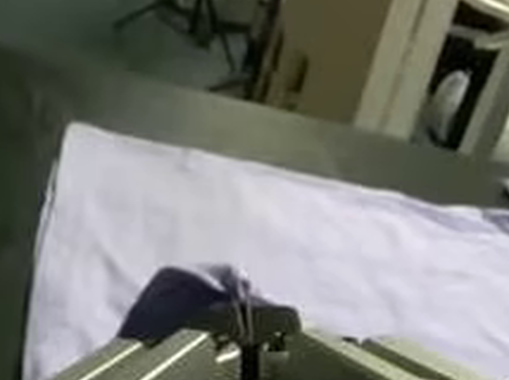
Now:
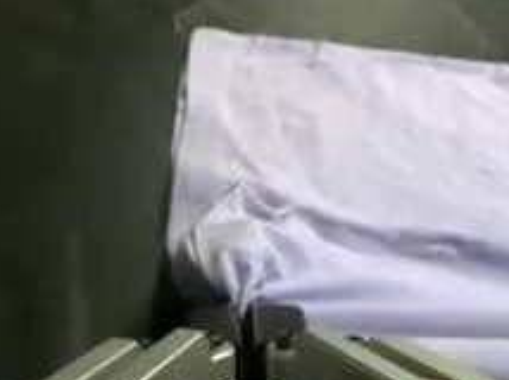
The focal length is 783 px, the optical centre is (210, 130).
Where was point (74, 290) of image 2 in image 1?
out of view
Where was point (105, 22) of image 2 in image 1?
out of view
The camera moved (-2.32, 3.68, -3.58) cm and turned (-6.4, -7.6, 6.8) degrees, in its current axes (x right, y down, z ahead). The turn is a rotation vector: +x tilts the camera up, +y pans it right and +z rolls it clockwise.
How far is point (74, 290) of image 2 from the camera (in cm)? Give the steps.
Match in image 1: out of view, so can't triangulate
Depth by eye ≈ 27.7 cm
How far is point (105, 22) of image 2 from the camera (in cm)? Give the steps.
Match in image 1: out of view, so can't triangulate
Depth by eye ≈ 48.7 cm
